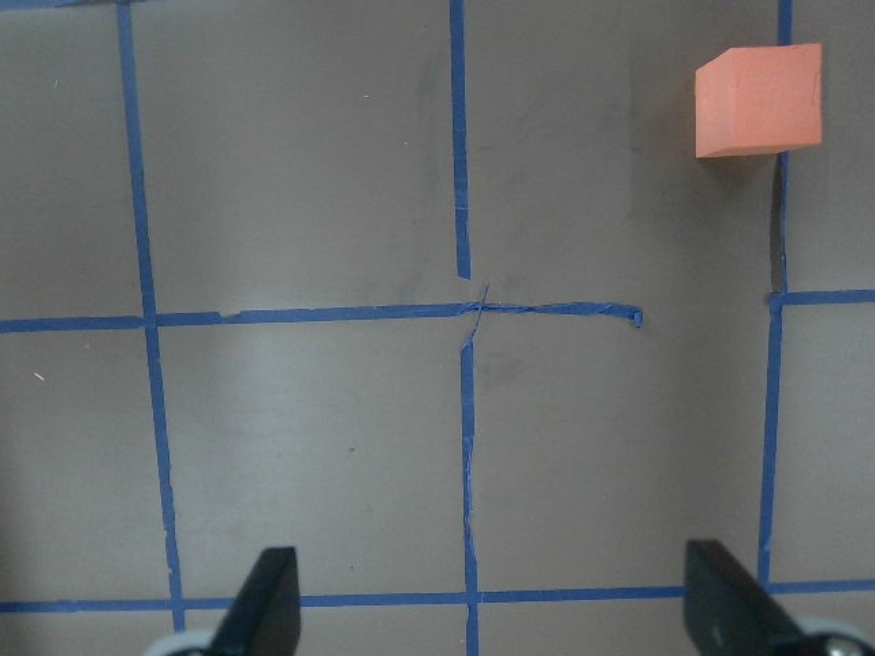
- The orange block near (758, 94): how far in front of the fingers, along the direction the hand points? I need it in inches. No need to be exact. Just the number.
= 10
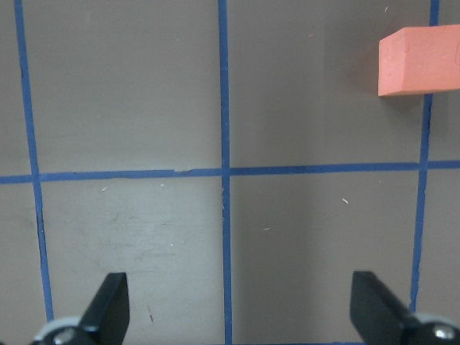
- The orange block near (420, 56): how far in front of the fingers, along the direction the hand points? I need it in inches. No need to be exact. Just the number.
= 10
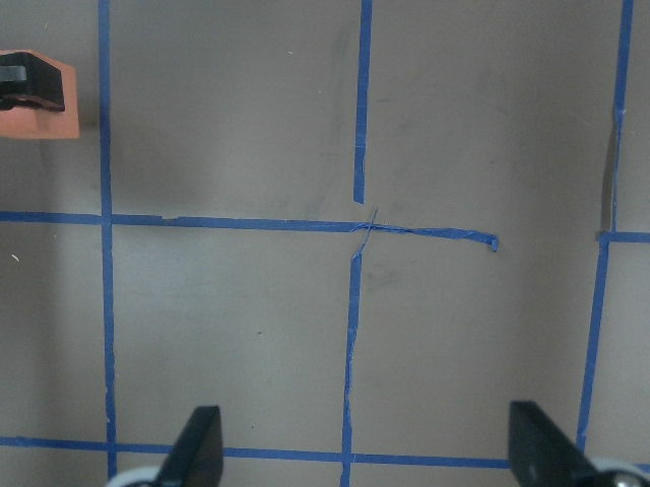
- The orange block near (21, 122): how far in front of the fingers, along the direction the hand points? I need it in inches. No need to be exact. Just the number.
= 9
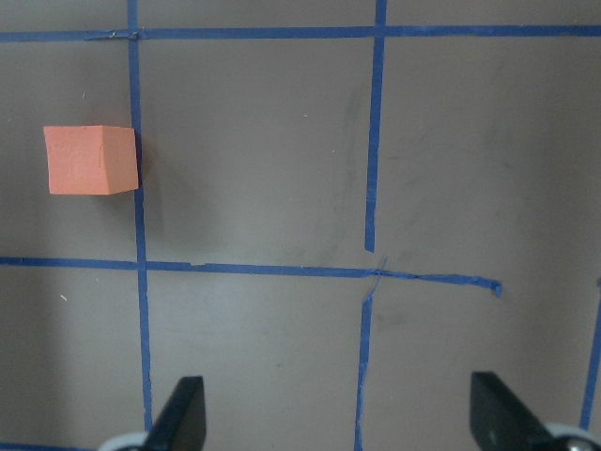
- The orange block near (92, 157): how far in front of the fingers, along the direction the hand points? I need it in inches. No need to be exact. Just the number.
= 10
